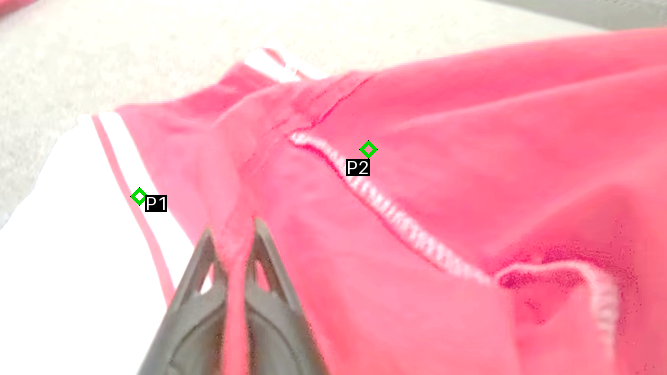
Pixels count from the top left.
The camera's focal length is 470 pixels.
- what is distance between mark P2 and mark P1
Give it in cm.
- 7.3 centimeters
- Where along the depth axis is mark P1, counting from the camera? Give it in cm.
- 14.2 centimeters
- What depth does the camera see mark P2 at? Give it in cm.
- 14.7 centimeters
